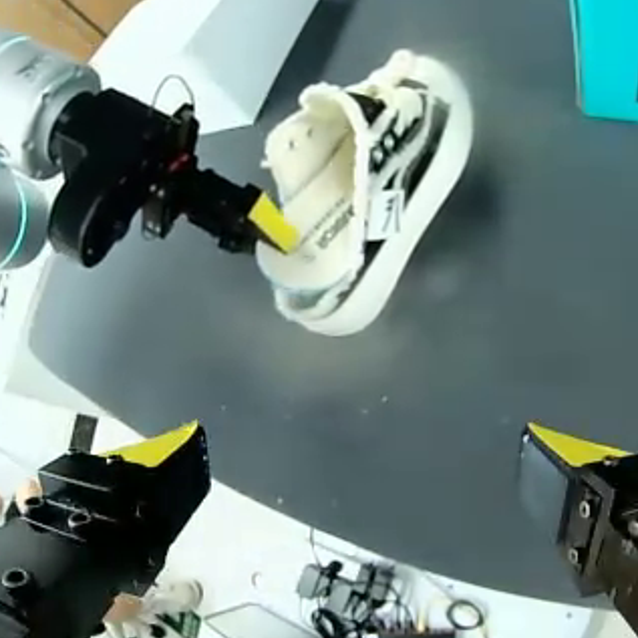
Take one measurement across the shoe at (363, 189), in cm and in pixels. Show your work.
Real span ≈ 13.8 cm
Endpoints: (269, 134), (425, 226)
Span in the image = √((425 - 269)² + (226 - 134)²) = 181 px
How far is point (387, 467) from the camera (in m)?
0.275
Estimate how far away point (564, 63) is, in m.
0.346
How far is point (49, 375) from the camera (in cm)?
99.8
